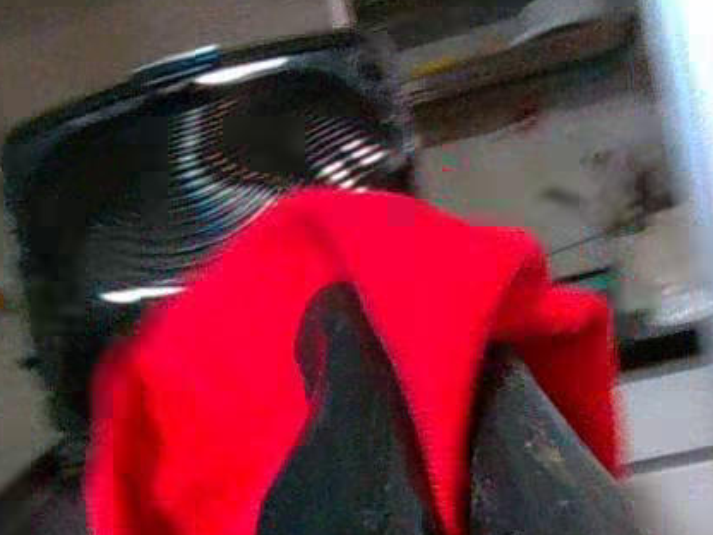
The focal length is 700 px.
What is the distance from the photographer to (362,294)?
79 mm

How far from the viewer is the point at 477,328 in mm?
69

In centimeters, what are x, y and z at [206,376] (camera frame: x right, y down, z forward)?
(-2.7, 2.0, 12.5)

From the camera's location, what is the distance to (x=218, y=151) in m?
0.701

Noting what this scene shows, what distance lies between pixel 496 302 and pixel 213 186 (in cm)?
64.8

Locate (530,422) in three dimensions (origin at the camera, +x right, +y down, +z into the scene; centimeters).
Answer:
(1.6, 1.4, 6.3)

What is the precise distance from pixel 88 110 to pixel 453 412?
0.721 metres

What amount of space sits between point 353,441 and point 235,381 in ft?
0.211

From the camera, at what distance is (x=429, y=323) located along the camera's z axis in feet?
0.230

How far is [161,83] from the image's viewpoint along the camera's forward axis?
706mm

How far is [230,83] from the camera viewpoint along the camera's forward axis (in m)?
0.713

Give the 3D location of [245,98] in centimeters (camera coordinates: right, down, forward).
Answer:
(-11.3, -17.2, 71.5)

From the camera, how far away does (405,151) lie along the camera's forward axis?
74.8cm

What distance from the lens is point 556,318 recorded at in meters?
0.083

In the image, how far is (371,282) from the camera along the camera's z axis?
79 millimetres
